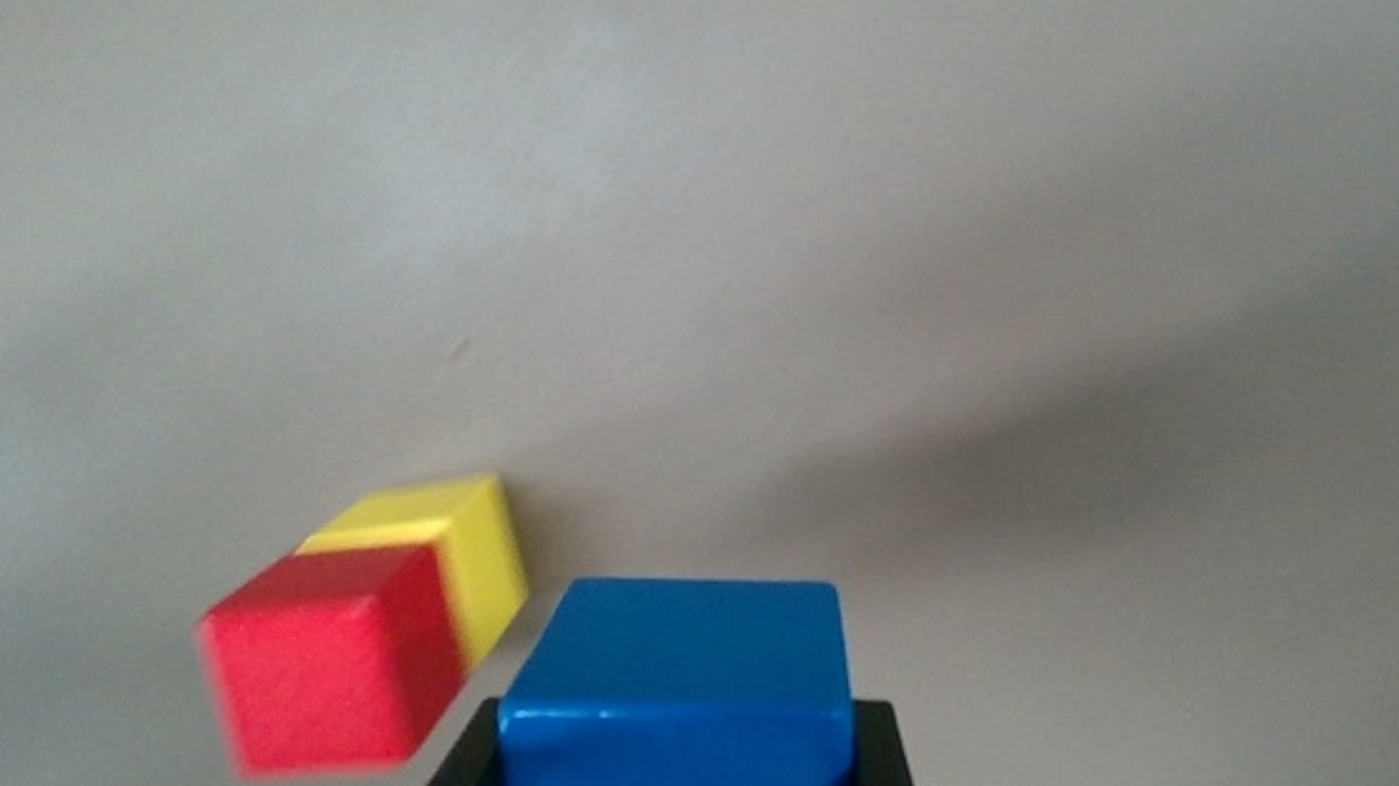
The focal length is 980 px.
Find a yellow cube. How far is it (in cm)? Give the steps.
Position in the image: (455, 516)
Endpoints: (370, 495), (525, 601)
Span in the image = sqrt((525 - 370)^2 + (601 - 495)^2) = 188 px
True span ≈ 6.4 cm
Depth = focal length * true span / span in the image = 980 * 6.4 / 188 = 33.4 cm
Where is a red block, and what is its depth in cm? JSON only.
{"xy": [332, 655], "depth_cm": 25.1}
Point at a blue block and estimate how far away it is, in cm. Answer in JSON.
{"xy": [675, 724], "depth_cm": 14.1}
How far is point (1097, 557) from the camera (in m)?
0.336
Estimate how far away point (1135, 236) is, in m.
0.310
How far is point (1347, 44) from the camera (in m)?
0.294
